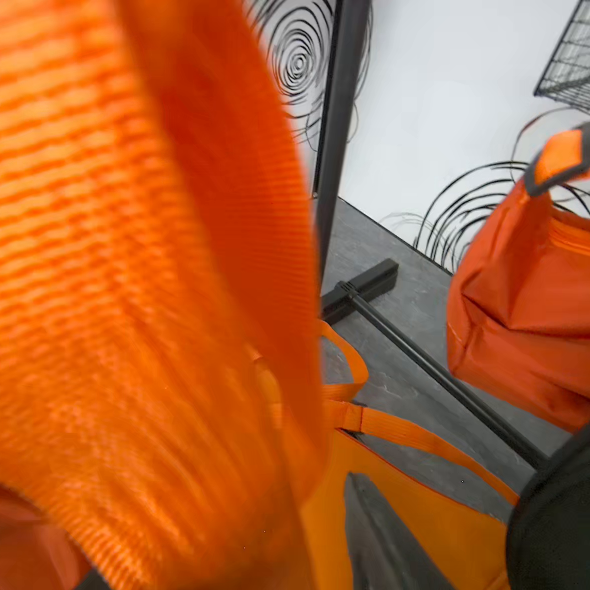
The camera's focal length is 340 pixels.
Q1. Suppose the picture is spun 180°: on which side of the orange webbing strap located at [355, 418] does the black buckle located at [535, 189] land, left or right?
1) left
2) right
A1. 1

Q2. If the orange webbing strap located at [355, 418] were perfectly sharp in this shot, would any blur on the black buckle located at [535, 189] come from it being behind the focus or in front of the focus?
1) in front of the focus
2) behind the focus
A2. 1

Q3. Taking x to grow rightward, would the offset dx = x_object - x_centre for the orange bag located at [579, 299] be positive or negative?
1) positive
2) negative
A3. 1

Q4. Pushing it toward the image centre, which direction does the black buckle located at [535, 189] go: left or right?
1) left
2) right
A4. 1

